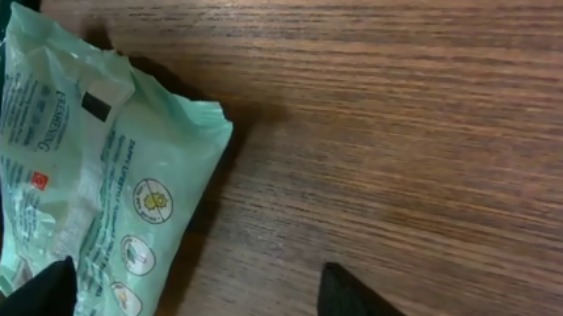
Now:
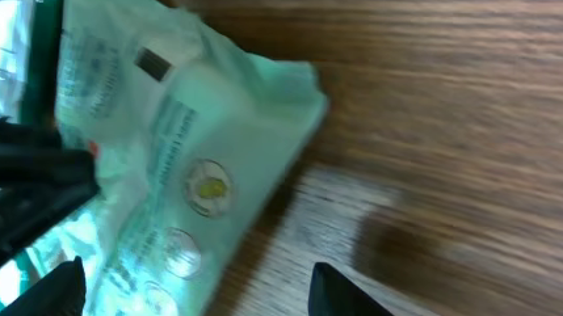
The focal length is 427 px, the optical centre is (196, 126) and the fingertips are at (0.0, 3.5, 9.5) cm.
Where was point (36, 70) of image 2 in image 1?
out of view
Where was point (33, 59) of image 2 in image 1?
out of view
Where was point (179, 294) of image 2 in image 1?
[139, 289]
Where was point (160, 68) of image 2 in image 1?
[103, 110]
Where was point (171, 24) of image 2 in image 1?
[105, 69]
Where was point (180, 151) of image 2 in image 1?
[128, 174]
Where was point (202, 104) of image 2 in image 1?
[140, 135]
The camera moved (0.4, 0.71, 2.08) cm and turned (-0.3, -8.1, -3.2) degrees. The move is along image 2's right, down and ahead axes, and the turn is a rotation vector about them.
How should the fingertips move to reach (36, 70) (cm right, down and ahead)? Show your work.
Same point in image 1: out of view, so can't triangulate
Depth by eye ≈ 15.9 cm
Right of the camera = (x − centre x) × depth / focal length = (36 − 196) × 15.9 / 427 = -6.0 cm
Down from the camera = (y − centre y) × depth / focal length = (70 − 126) × 15.9 / 427 = -2.1 cm
Offset = (right, down, depth) − fingertips = (-6.0, -2.1, 15.9) − (0.0, 3.5, 9.5) = (-6.0, -5.6, 6.4) cm
If I closed now, would that point be between the fingertips? no
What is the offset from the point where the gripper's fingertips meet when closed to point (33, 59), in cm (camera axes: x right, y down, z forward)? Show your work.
Same point in image 1: out of view, so can't triangulate
Depth by eye ≈ 15.6 cm
Right of the camera = (x − centre x) × depth / focal length = (33 − 196) × 15.6 / 427 = -6.0 cm
Down from the camera = (y − centre y) × depth / focal length = (59 − 126) × 15.6 / 427 = -2.4 cm
Offset = (right, down, depth) − fingertips = (-6.0, -2.4, 15.6) − (0.0, 3.5, 9.5) = (-6.0, -5.9, 6.1) cm
If I closed now, would that point be between the fingertips? no
